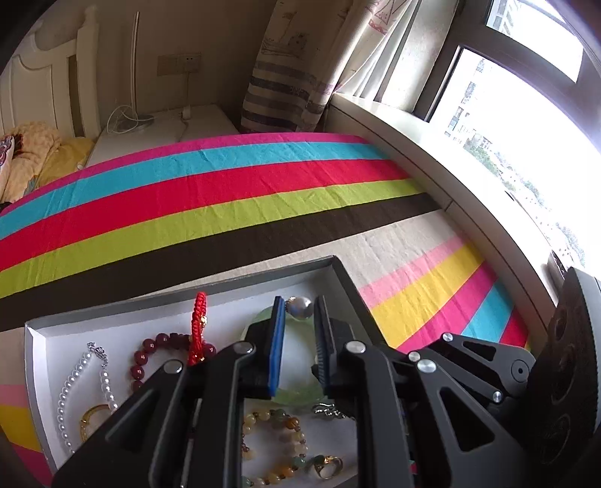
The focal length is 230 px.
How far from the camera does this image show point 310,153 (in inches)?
14.67

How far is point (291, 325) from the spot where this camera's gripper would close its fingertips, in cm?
5.5

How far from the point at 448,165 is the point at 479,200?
10.1 centimetres

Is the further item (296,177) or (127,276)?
(296,177)

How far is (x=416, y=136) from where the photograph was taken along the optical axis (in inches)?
17.64

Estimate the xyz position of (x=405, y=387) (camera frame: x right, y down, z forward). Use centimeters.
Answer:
(3.7, 5.0, 6.5)

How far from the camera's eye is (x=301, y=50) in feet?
1.707

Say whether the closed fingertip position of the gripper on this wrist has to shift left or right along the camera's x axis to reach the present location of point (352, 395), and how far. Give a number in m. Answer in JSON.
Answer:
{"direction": "right", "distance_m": 0.018}

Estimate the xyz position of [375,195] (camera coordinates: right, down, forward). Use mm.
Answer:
(116, -80, 338)

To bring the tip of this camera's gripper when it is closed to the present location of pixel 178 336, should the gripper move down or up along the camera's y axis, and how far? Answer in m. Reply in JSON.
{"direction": "down", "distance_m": 0.028}

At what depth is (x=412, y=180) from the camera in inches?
16.46

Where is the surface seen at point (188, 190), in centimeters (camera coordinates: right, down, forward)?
(-13.4, -6.8, 25.0)

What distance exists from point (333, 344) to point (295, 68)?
763mm

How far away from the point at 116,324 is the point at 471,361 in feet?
0.815

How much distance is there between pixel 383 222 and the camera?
30.0 cm

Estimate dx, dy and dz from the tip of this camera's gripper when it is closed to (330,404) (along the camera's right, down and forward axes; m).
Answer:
(0.022, 0.075, 0.004)

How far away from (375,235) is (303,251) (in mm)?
102

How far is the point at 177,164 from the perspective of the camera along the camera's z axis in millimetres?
277

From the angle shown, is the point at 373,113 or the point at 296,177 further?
the point at 373,113

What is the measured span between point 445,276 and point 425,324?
0.093 m

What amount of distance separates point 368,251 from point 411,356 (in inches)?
7.53

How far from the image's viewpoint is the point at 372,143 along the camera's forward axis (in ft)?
1.597

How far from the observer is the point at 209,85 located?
0.736 metres

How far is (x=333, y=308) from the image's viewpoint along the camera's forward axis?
0.643 ft

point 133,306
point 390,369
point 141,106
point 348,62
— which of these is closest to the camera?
point 390,369

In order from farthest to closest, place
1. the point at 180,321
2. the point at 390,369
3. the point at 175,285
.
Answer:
1. the point at 175,285
2. the point at 180,321
3. the point at 390,369
